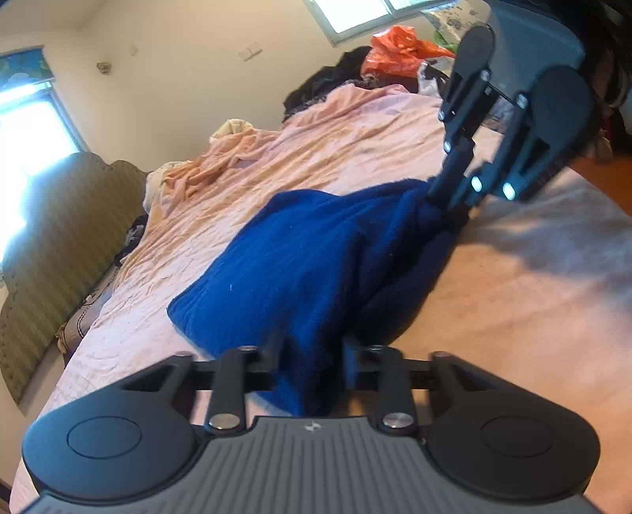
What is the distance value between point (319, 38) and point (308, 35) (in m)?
0.085

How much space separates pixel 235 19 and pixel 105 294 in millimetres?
2158

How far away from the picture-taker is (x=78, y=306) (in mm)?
1196

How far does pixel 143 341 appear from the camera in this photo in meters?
0.342

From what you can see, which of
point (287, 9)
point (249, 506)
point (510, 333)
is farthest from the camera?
point (287, 9)

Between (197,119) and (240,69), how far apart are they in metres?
0.557

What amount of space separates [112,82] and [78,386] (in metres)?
2.829

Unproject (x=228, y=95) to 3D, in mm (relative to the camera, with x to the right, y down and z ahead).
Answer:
(-666, -1340, 2032)

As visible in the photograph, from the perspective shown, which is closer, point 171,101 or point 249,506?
point 249,506

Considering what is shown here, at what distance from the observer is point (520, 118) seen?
0.392ft

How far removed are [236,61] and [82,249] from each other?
5.744 ft

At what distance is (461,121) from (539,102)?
0.217 ft

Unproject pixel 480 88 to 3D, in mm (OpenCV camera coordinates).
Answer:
(110, -114, 145)

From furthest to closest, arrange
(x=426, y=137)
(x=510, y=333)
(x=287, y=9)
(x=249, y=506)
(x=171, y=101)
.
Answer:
1. (x=171, y=101)
2. (x=287, y=9)
3. (x=426, y=137)
4. (x=510, y=333)
5. (x=249, y=506)

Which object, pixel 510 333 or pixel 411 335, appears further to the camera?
pixel 411 335

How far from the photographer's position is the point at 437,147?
33.5cm

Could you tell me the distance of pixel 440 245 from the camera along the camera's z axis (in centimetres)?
18.5

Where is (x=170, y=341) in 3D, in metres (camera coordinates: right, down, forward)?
(-0.160, 0.088, 0.301)

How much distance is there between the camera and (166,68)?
1881mm

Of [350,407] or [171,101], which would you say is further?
[171,101]

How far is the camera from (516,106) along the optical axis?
121 mm

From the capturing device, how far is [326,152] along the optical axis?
1.850 feet

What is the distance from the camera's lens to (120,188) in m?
1.727
